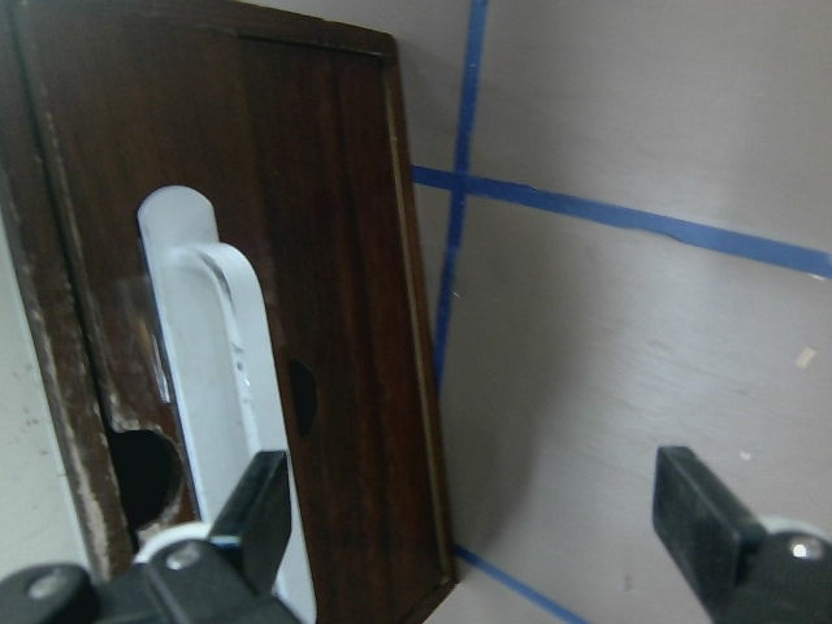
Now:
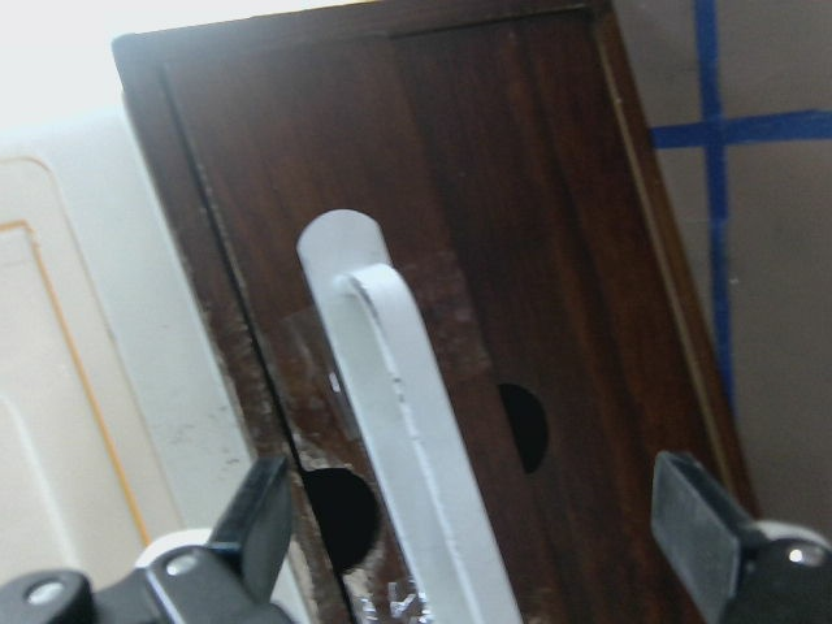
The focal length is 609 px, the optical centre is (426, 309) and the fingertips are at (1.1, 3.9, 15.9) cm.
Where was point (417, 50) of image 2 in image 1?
[254, 54]
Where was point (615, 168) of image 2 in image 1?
[386, 192]
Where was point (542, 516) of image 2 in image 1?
[306, 473]
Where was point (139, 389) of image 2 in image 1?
out of view
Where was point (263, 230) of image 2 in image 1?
[105, 192]
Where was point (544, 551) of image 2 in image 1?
[305, 502]
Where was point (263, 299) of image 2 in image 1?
[96, 260]
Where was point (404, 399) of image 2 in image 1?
[242, 367]
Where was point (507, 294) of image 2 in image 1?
[301, 284]
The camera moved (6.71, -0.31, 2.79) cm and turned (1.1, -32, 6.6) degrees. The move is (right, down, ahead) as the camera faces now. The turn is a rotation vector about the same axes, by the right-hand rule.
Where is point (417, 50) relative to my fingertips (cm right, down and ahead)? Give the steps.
Same point in image 1: (254, 54)
Lens distortion: small
Corrected for the turn = (254, 54) rotated by (-1.1, 32, -6.6) degrees = (575, 72)
Disparity in x = 575 − 417 = 158 px
Pixels from centre = 575 − 426 = 149 px
Depth = (focal length × move right − pixels from centre × move ahead) / disparity = (609 × 6.71 − 149 × 2.79) / 158 = (4086.39 − 415.71) / 158 = 3670.68 / 158 = 23.2 cm
Right of the camera = (x − centre x) × depth / focal length = (417 − 426) × 23.2 / 609 = -0.3 cm
Down from the camera = (y − centre y) × depth / focal length = (50 − 309) × 23.2 / 609 = -9.9 cm
Offset = (right, down, depth) − fingertips = (-0.3, -9.9, 23.2) − (1.1, 3.9, 15.9) = (-1.4, -13.8, 7.3) cm
Is that point where the fingertips would close? no
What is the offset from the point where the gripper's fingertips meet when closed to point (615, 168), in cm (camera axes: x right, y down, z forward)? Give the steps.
Same point in image 1: (386, 192)
Lens distortion: small
Corrected for the turn = (386, 192) rotated by (-1.1, 32, -6.6) degrees = (736, 175)
Disparity in x = 736 − 615 = 121 px
Pixels from centre = 736 − 426 = 310 px
Depth = (focal length × move right − pixels from centre × move ahead) / disparity = (609 × 6.71 − 310 × 2.79) / 121 = (4086.39 − 864.9) / 121 = 3221.49 / 121 = 26.6 cm
Right of the camera = (x − centre x) × depth / focal length = (615 − 426) × 26.6 / 609 = 8.3 cm
Down from the camera = (y − centre y) × depth / focal length = (168 − 309) × 26.6 / 609 = -6.2 cm
Offset = (right, down, depth) − fingertips = (8.3, -6.2, 26.6) − (1.1, 3.9, 15.9) = (7.2, -10.1, 10.7) cm
Is that point where the fingertips would close? no
